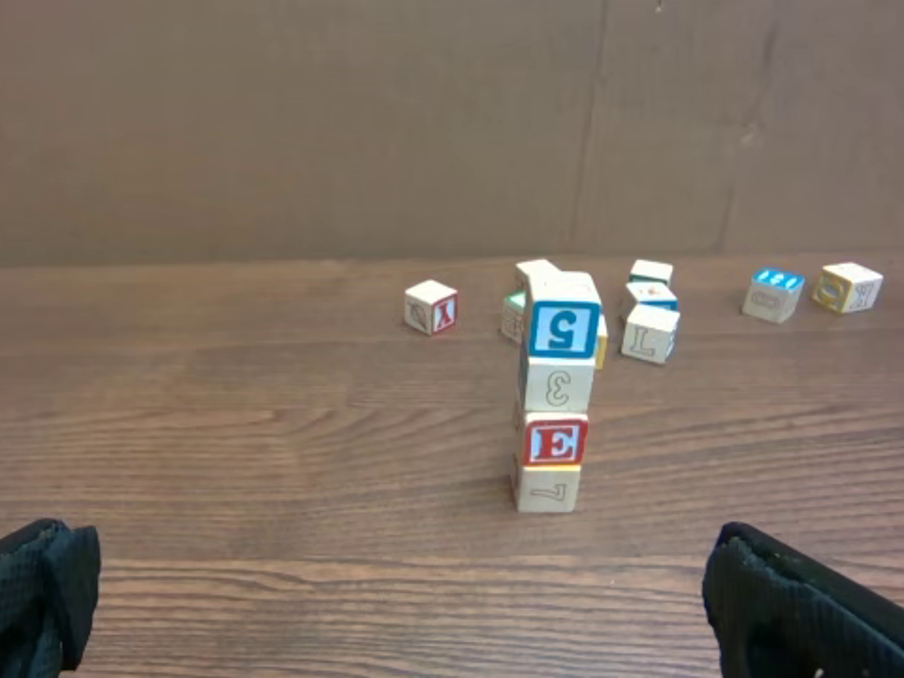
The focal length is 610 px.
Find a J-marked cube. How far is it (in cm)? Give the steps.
Position in the image: (428, 298)
Opposite edges: (431, 281), (431, 334)
Apparent size = 334 - 281 = 53 px
True size ≈ 4.2 cm
Distance from the camera = focal length · true size / apparent size = 610 · 4.2 / 53 = 48.3 cm
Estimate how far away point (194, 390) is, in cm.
42.7
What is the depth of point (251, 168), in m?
0.598
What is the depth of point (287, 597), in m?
0.280
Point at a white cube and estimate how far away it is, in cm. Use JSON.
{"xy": [650, 272], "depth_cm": 49.8}
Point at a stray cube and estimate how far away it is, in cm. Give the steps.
Position in the image: (776, 289)
Opposite edges: (765, 318), (781, 272)
Apparent size = √((781 - 765)² + (318 - 272)²) = 49 px
True size ≈ 3.8 cm
Distance from the camera = focal length · true size / apparent size = 610 · 3.8 / 49 = 47.3 cm
